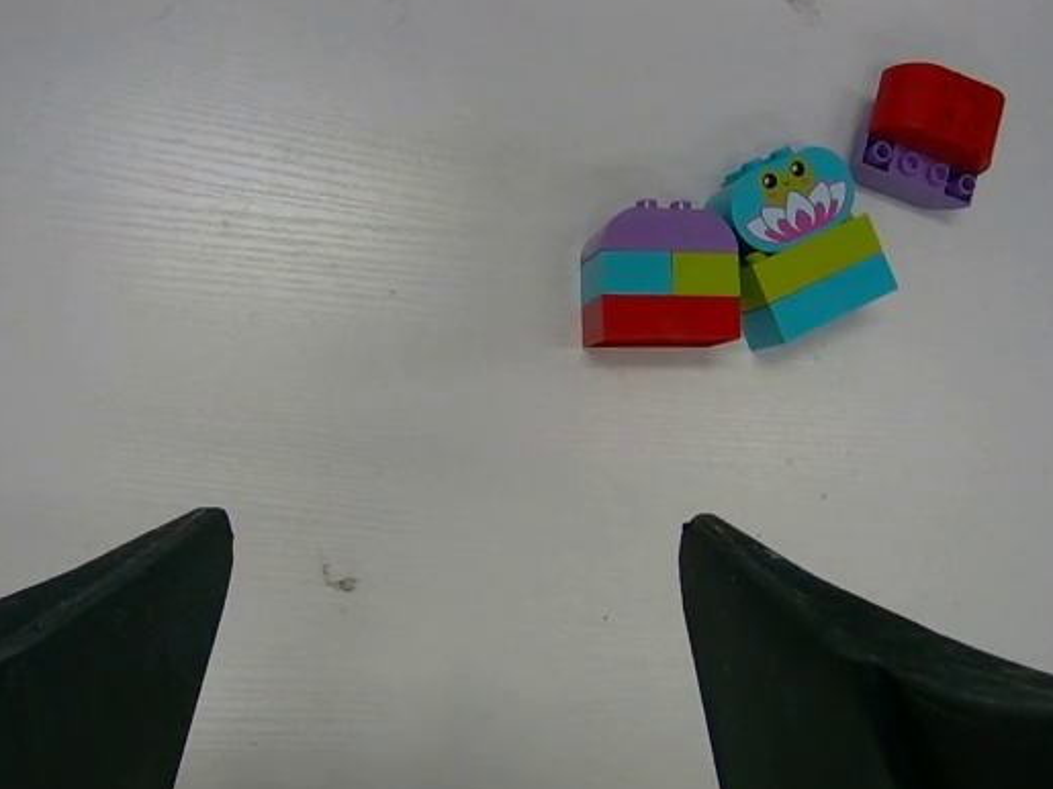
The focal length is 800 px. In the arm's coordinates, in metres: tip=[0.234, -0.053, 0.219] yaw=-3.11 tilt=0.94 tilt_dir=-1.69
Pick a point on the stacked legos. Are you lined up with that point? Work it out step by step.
Stacked legos: at (706, 274)
Spot straight below the gripper: (374, 497)
Gap right in the image: about 0.138 m
Gap up in the image: about 0.096 m
Image right, in the arm's axes = (cos(yaw), sin(yaw)) = (cos(-3.11), sin(-3.11)) = (-1.000, -0.032)
Image up, in the arm's axes = (-sin(yaw), cos(yaw)) = (0.032, -1.000)
Move = gap right * image right + gap up * image up = 0.138 * (-1.000, -0.032) + 0.096 * (0.032, -1.000) = (-0.135, -0.100) m
Goal = tip + move = (0.234, -0.053) + (-0.135, -0.100) = (0.099, -0.153) m
Length of the move = sqrt((-0.135)^2 + (-0.100)^2) = 0.168 m
Lined up (within 0.02 m)? 0.168 >= 0.02, so no
